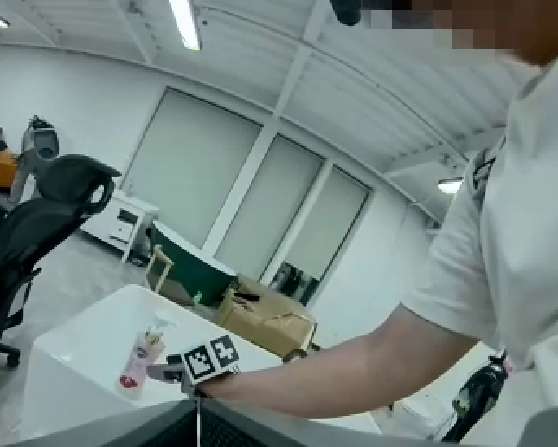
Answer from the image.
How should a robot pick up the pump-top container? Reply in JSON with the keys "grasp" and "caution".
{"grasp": "close the jaws around the body and keep it upright", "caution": "avoid pressing the pump or squeezing too hard"}

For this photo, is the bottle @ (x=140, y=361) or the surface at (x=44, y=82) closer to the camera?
the bottle @ (x=140, y=361)

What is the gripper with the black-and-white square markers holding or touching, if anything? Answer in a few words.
A clear bottle with pinkish contents

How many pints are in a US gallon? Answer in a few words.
Eight pints

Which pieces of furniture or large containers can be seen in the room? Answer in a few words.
Office chair, white cabinet, bathtubs, cardboard box

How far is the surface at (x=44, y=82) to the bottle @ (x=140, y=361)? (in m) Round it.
4.9 m

